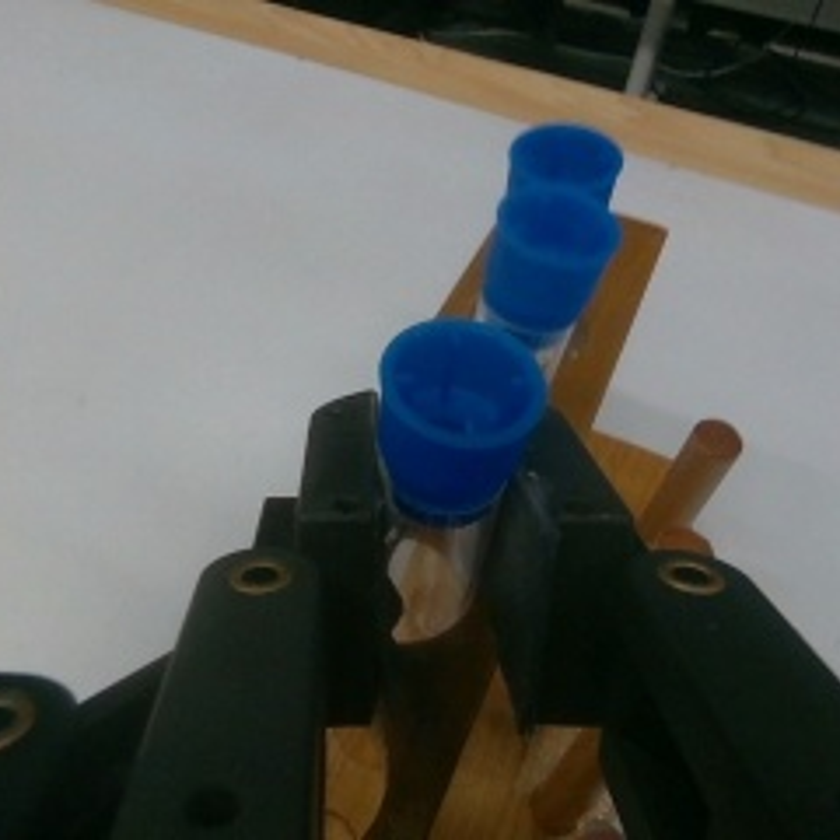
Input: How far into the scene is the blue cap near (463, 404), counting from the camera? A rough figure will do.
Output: The blue cap near (463, 404) is at a depth of 8 cm.
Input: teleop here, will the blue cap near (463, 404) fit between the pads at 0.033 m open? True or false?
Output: True
